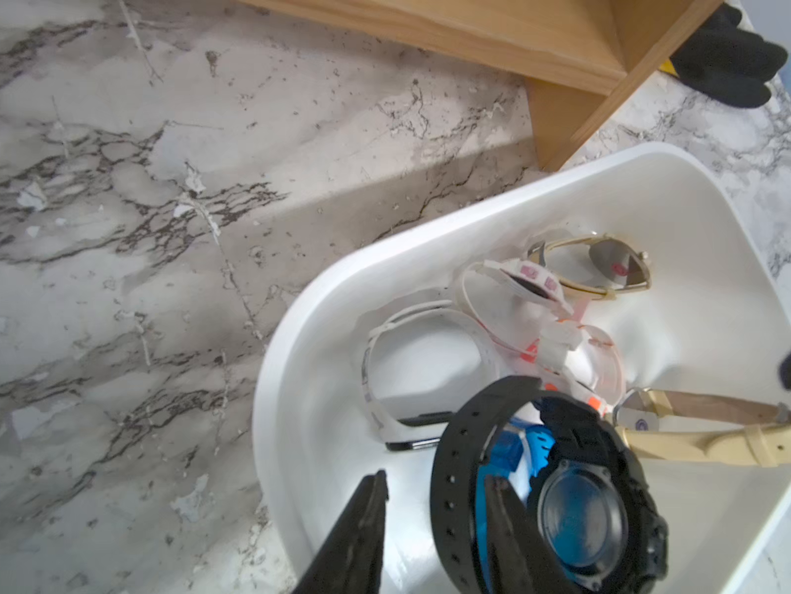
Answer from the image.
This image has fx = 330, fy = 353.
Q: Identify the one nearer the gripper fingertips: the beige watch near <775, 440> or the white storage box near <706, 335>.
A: beige watch
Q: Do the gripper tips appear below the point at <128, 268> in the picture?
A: yes
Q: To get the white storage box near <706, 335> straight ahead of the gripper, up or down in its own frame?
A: down
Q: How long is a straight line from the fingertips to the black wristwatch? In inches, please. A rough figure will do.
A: 3
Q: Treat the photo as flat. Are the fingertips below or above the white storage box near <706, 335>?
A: below
